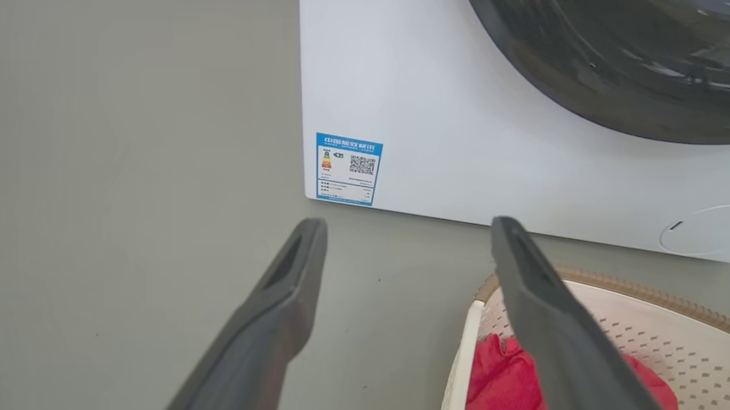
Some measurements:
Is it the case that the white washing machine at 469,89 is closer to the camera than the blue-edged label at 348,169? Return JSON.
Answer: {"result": true}
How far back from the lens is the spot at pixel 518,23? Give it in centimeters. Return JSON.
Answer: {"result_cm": 24.9}
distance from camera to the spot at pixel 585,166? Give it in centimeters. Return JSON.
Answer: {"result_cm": 37.9}
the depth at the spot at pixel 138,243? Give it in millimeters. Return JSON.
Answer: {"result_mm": 480}
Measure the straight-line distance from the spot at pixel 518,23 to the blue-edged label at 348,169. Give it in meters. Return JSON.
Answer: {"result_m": 0.234}
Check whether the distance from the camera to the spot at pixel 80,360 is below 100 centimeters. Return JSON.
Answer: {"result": true}
